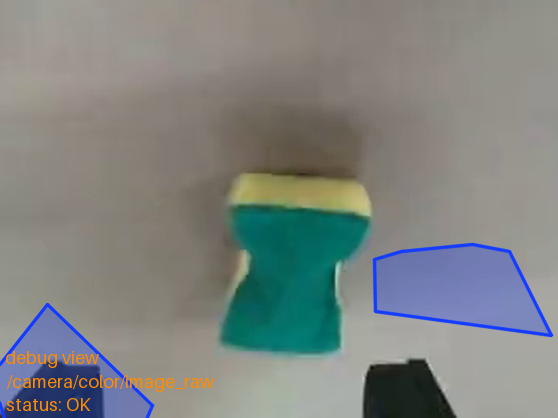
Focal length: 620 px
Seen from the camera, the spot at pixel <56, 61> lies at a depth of 27.7 cm.
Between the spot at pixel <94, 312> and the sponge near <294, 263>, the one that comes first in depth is the sponge near <294, 263>.
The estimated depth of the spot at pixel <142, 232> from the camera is 33.5 cm.
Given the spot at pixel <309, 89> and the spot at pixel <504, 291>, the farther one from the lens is the spot at pixel <504, 291>.
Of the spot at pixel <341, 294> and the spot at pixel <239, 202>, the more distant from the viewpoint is the spot at pixel <341, 294>.
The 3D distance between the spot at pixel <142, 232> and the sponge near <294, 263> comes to 9.2 cm.
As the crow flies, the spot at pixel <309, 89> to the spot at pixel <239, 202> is 6.2 cm.
